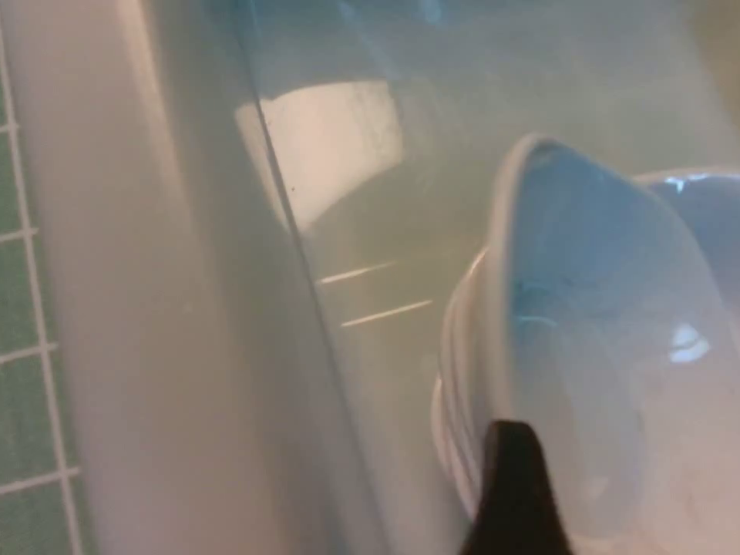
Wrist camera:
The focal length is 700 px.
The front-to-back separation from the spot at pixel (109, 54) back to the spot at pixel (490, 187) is 149 mm.
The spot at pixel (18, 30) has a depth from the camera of 137 mm.
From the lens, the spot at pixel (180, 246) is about 123 mm away.
